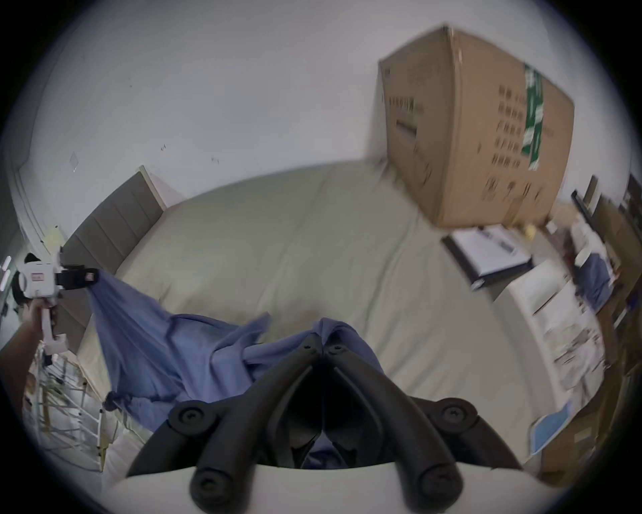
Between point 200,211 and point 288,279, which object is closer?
point 288,279

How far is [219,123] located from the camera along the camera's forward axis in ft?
2.428

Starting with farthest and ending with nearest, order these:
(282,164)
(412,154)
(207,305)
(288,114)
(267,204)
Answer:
(282,164) → (288,114) → (267,204) → (412,154) → (207,305)

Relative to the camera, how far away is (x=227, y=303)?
0.390 meters

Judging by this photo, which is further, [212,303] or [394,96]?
[394,96]

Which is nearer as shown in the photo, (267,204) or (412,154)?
(412,154)

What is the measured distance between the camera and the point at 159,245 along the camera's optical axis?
676mm

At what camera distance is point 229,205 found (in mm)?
752

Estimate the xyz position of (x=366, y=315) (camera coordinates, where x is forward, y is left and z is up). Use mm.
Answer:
(326, -81, -105)

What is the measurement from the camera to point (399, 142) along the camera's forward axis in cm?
62.9

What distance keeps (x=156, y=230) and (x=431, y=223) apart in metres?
1.299

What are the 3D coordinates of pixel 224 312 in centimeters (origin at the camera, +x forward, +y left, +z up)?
(37.4, 21.1, -12.1)

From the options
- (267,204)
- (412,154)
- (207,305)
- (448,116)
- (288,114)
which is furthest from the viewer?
(288,114)

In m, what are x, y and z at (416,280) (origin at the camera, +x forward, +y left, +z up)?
(0.355, -0.193, -0.048)

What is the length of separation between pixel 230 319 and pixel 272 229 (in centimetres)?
29.0

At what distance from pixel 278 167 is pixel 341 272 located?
79.9 cm

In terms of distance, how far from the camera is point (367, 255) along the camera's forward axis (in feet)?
1.385

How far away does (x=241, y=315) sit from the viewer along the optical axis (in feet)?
1.190

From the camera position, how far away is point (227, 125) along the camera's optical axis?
756 millimetres

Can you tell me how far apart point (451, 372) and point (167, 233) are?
1.135 meters

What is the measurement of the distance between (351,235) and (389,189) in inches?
11.09

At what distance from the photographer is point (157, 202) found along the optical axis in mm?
996

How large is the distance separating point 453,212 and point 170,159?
1.441 m
